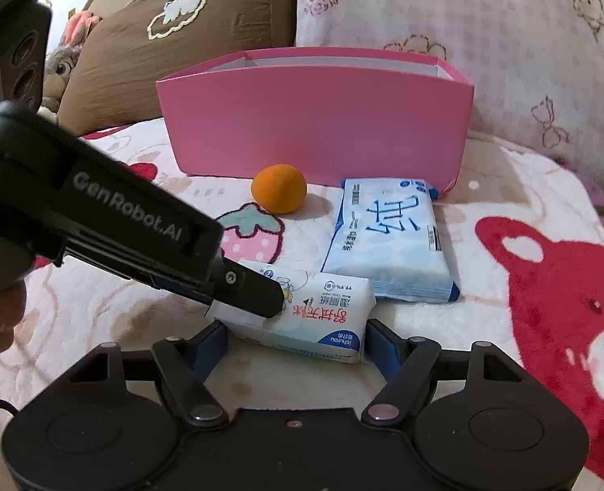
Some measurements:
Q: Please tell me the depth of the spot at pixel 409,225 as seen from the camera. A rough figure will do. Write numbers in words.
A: Eighteen centimetres
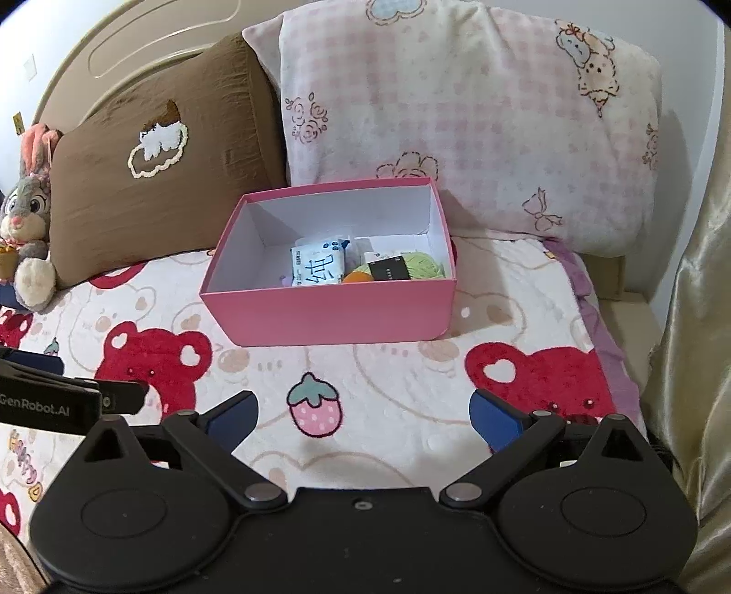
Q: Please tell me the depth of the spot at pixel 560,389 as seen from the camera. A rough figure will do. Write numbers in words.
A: Thirty-three centimetres
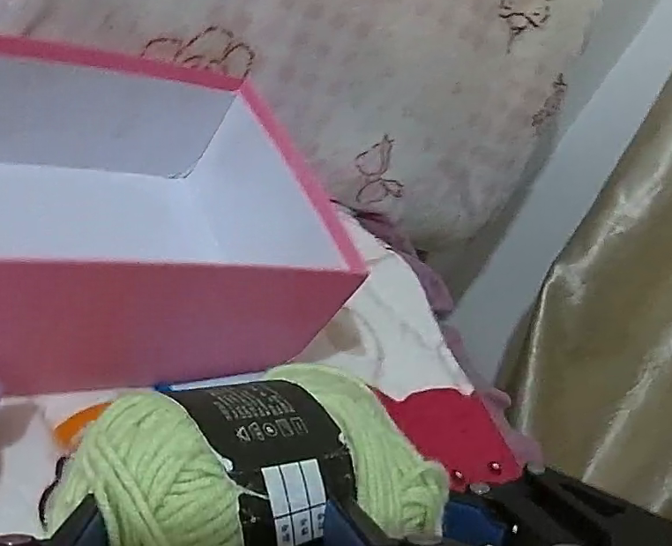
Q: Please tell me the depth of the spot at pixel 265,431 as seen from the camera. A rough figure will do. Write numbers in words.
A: Fifteen centimetres
